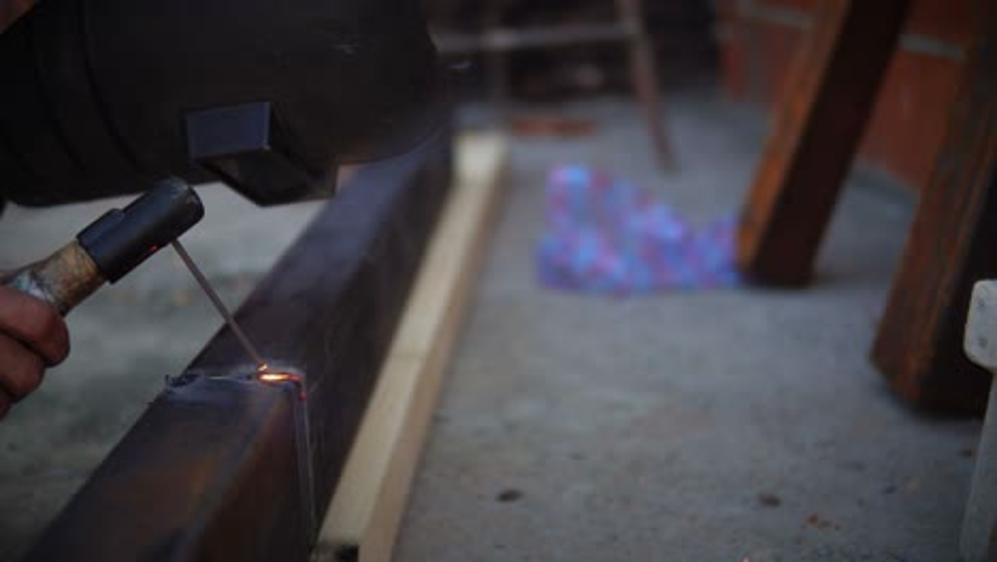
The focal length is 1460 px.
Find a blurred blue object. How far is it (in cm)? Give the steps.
Pixel: (627, 239)
Edge pixels: (546, 220), (736, 269)
Apparent size = √((736 − 546)² + (269 − 220)²) = 196 px
Physical size ≈ 35.0 cm
Distance from the camera = focal length × physical size ÷ apparent size = 1460 × 35.0 ÷ 196 = 260.7 cm
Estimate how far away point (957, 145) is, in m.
1.99
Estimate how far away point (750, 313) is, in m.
2.37
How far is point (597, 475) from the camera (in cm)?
194.4
